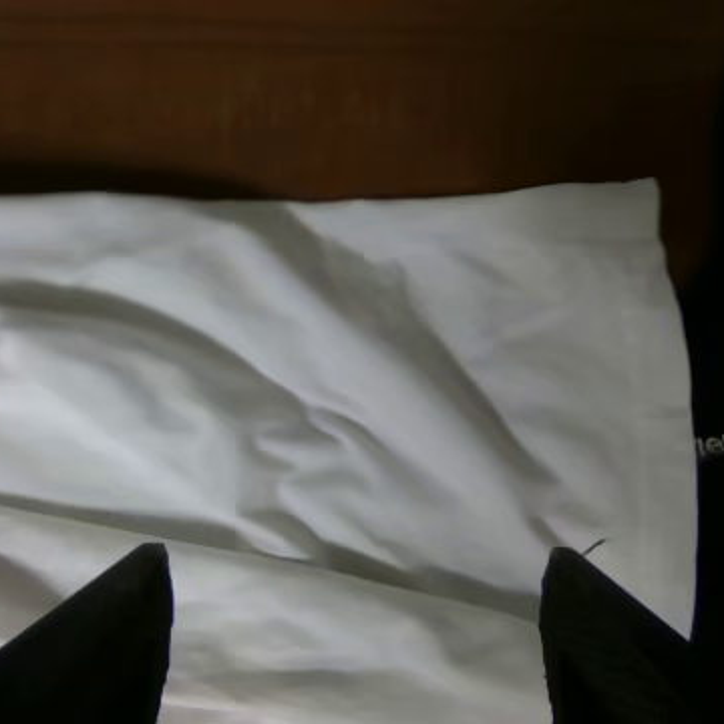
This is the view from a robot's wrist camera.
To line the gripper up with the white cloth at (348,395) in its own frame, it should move 0.005 m left and 0.052 m down.
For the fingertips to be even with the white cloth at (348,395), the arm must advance 0.163 m.
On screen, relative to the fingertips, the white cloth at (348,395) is higher.
